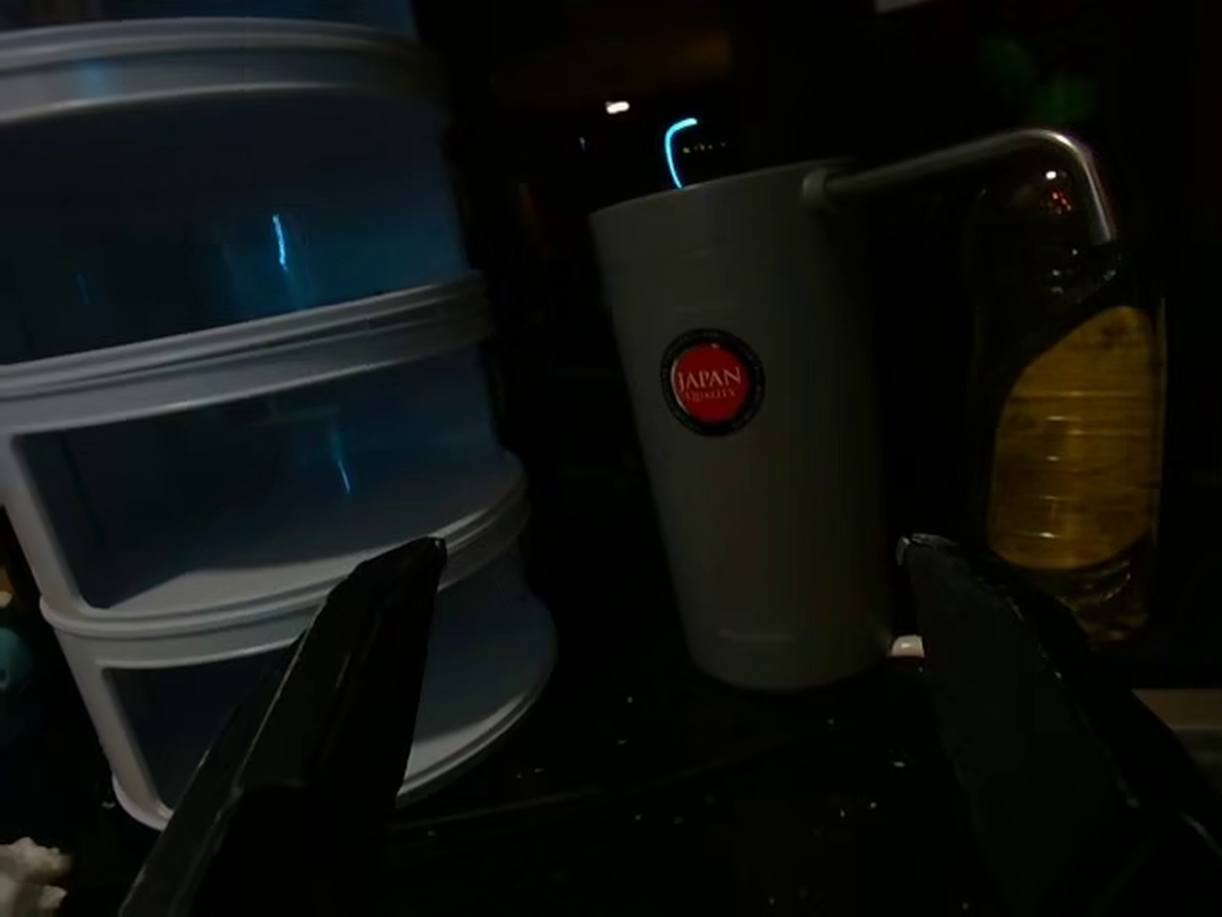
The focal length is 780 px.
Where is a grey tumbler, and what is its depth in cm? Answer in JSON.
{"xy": [755, 409], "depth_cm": 32.2}
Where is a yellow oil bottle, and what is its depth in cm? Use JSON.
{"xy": [1070, 447], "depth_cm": 35.8}
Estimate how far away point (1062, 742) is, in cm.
7.1
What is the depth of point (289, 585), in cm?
30.4
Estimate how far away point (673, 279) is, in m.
0.319
